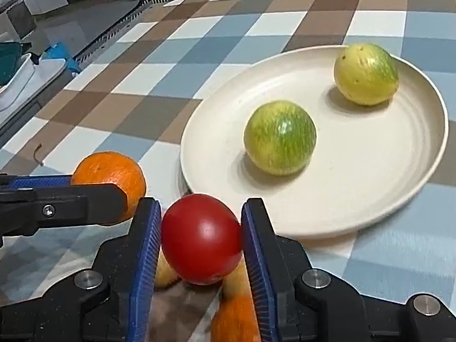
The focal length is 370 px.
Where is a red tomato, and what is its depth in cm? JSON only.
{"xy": [202, 237], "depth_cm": 11.6}
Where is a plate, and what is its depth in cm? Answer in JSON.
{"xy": [376, 173], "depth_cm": 22.6}
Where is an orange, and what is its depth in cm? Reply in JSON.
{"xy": [107, 173], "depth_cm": 18.6}
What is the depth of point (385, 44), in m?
0.343
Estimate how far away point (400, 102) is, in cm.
26.2
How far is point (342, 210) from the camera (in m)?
0.214
